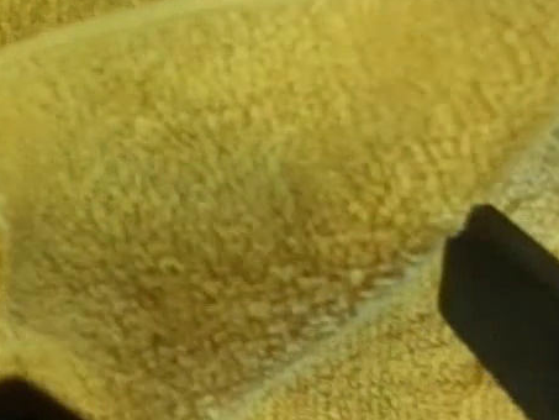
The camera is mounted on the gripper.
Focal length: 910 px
Measure the towel at (310, 85) to the point at (439, 344), straight line. Reply in plain English. They're about 0.060m apart.
Between the point at (207, 287) and the point at (393, 227), what's the distance? Reply in plain English. Best guess: 0.039m.
What's the distance from my viewpoint to the point at (207, 287)? Reply in plain English. I'd estimate 0.191m.
